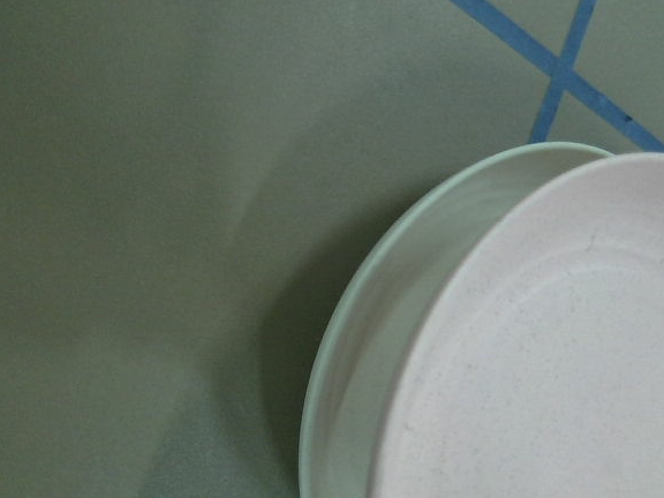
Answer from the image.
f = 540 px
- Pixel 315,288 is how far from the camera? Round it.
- In this image, the depth of pixel 315,288 is roughly 20 cm.
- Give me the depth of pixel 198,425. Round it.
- From the viewpoint of this photo, pixel 198,425 is 19 cm away.
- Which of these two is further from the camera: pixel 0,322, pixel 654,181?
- Of pixel 0,322 and pixel 654,181, the camera is farther from pixel 654,181.
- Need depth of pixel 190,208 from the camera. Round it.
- The camera's distance to pixel 190,208 comes out to 18 cm.
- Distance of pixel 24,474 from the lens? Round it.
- In this image, the depth of pixel 24,474 is roughly 17 cm.
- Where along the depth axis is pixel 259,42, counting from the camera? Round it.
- Pixel 259,42 lies at roughly 18 cm from the camera.
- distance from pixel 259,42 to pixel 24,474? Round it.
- The distance of pixel 259,42 from pixel 24,474 is about 16 cm.
